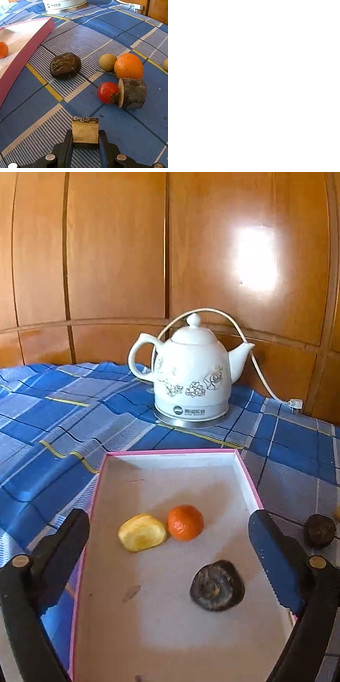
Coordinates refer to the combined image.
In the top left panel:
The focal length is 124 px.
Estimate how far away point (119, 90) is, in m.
0.14
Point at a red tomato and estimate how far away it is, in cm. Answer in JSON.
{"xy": [108, 92], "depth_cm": 13.7}
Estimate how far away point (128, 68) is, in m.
0.14
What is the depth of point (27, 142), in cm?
13.0
